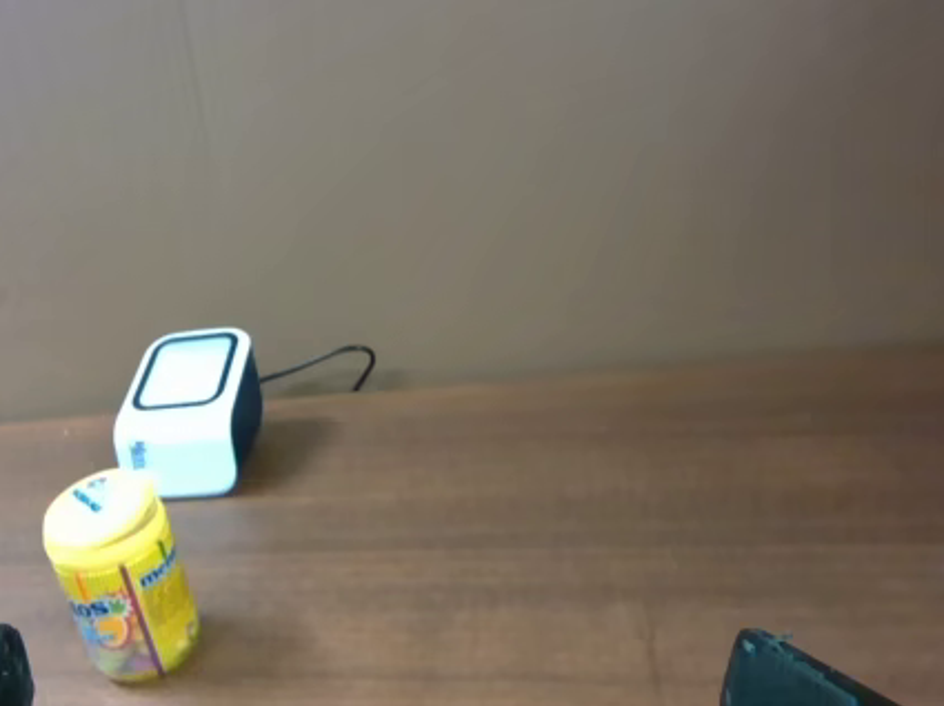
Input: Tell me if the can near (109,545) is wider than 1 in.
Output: Yes
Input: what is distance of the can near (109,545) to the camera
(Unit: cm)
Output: 32.6 cm
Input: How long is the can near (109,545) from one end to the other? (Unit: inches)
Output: 4.1 in
